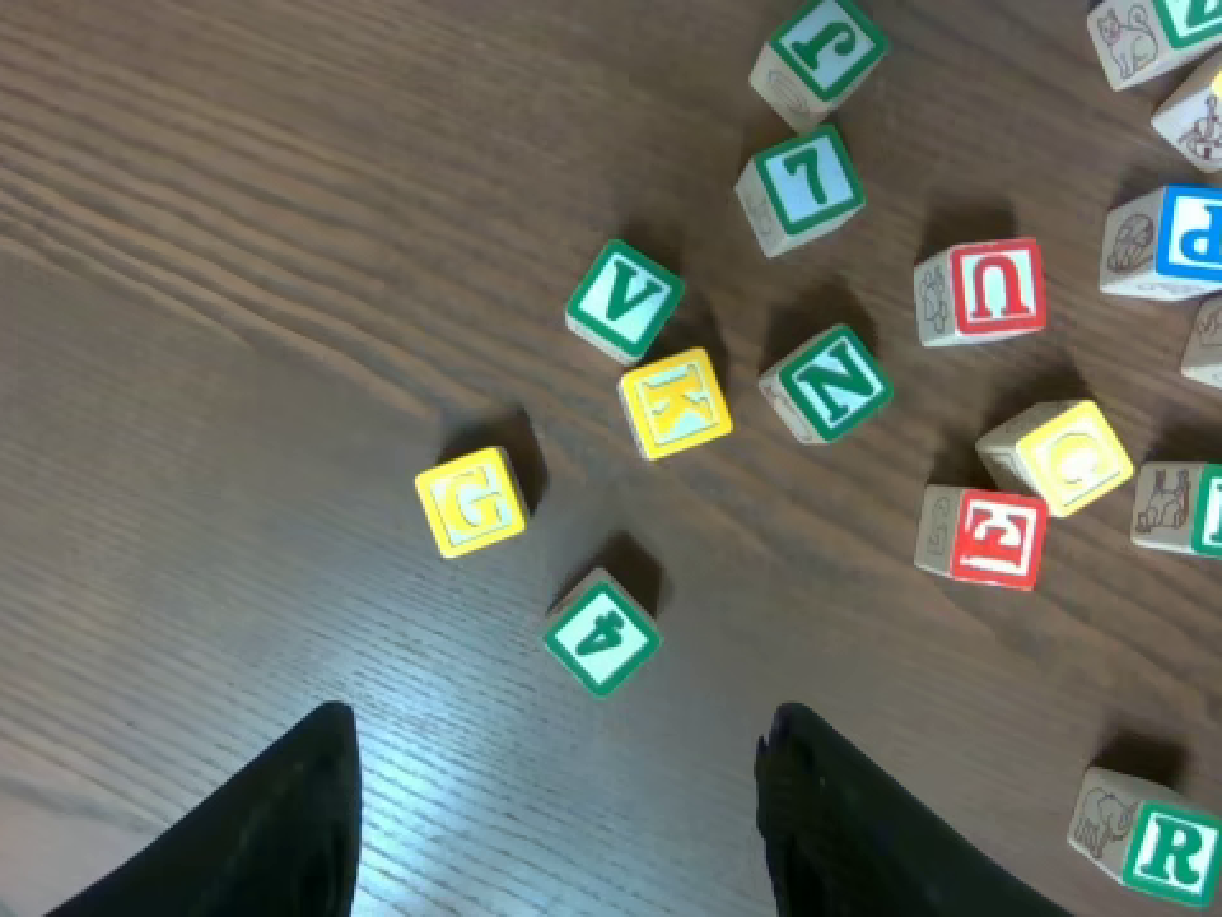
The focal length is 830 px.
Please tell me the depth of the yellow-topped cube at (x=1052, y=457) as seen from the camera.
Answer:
Approximately 27.0 cm.
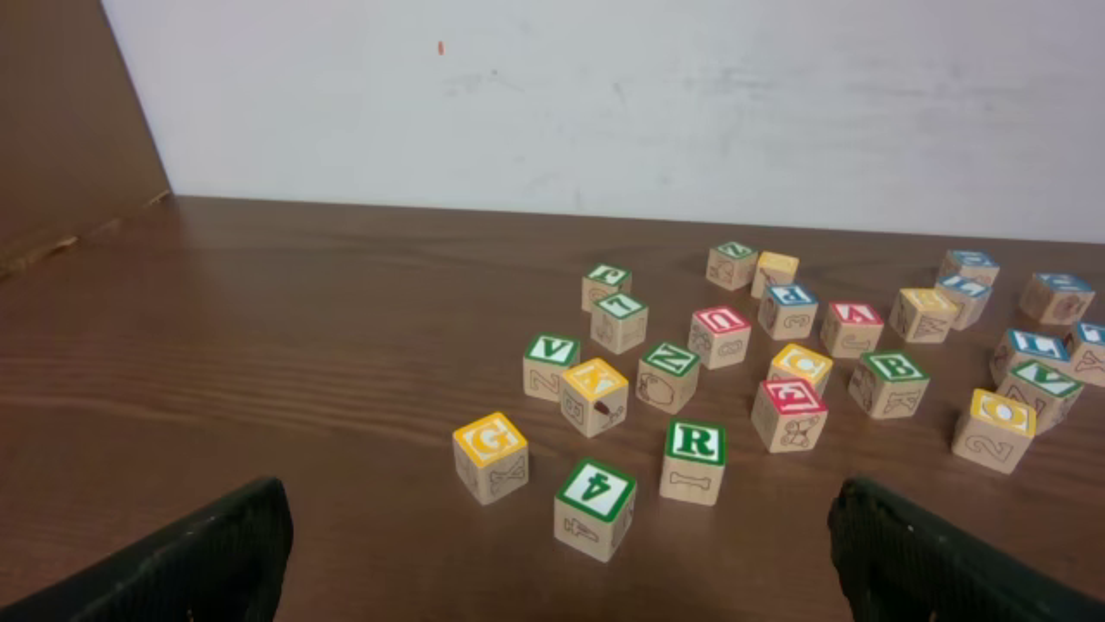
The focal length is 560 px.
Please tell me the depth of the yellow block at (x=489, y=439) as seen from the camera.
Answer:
Approximately 29.2 cm.
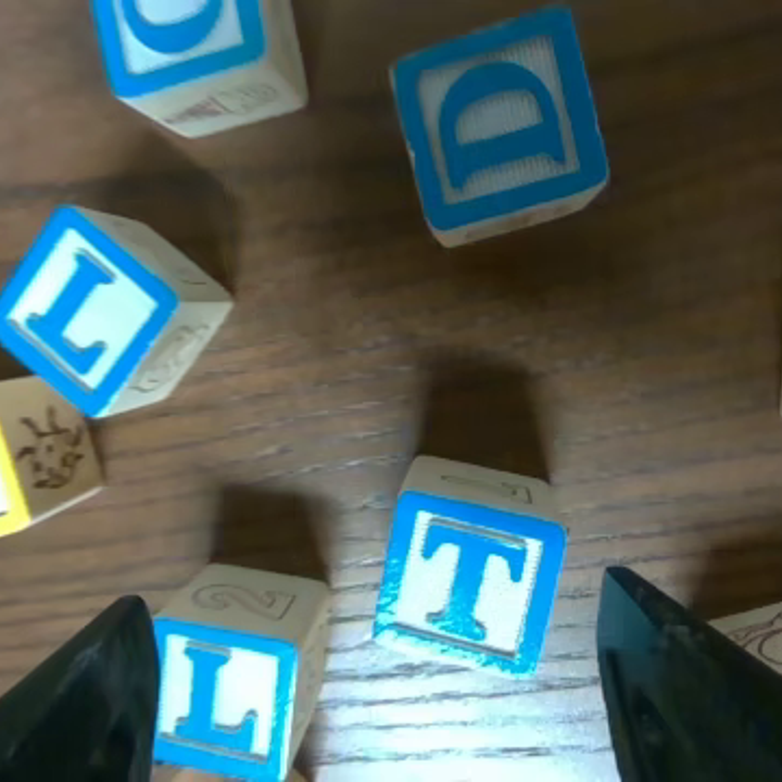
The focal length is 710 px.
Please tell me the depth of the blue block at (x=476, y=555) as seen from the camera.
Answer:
Approximately 12.4 cm.
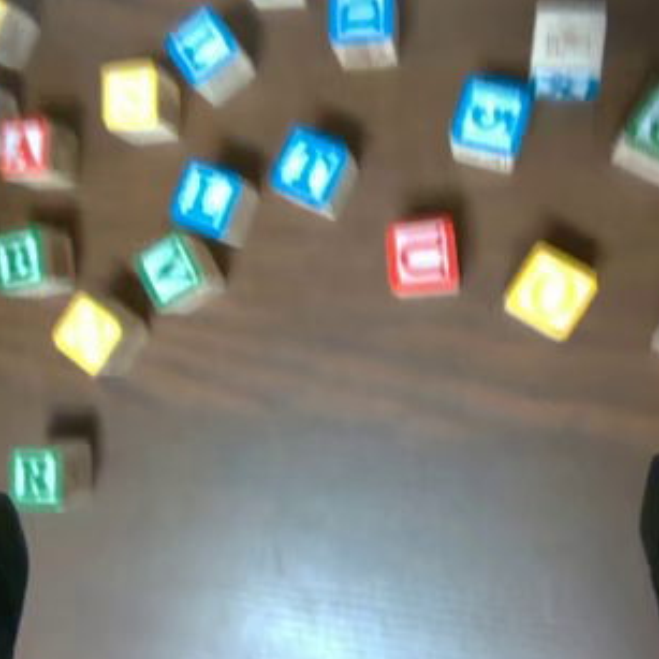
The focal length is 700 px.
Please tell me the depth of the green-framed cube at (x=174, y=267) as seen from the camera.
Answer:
Approximately 34.6 cm.
